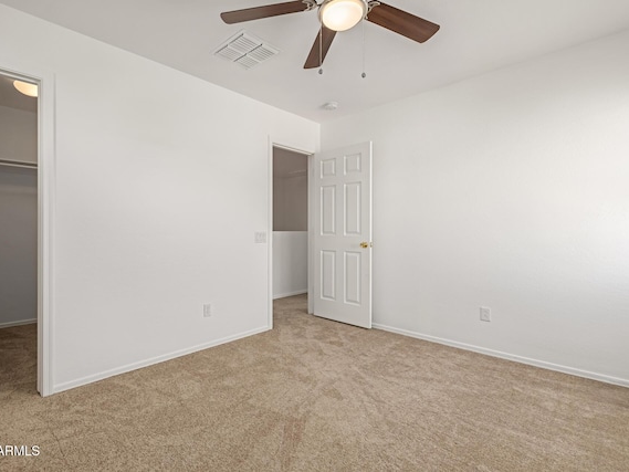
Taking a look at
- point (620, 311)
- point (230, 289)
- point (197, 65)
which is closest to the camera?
point (620, 311)

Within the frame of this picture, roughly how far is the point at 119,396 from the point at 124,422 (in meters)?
0.38

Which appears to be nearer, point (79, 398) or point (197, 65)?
point (79, 398)

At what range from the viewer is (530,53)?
2635mm

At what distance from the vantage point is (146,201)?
2.73 metres

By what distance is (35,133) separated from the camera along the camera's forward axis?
3825 mm

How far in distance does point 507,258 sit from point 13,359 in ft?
14.4

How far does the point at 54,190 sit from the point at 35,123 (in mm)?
2404

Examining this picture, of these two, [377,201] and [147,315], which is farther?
[377,201]

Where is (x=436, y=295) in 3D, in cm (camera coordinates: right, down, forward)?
(123, 61, 329)

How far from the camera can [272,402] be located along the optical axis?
2.11m

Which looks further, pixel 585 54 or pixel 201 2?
pixel 585 54

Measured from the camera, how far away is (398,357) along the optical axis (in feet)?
9.45

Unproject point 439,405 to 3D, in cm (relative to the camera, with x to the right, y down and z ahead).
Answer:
(80, 109, 209)

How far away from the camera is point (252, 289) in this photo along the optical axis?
353 cm

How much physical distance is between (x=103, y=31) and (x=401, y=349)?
3539mm

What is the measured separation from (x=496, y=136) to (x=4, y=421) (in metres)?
4.09

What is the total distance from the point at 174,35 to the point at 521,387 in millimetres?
3599

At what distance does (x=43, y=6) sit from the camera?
2.08 meters

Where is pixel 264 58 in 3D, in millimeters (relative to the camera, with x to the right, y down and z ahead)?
(-403, -1444, 2638)

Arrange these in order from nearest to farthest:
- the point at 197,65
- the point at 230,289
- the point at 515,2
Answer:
the point at 515,2, the point at 197,65, the point at 230,289

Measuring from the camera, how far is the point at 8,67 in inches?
81.8

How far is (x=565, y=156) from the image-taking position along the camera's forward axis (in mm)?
2590
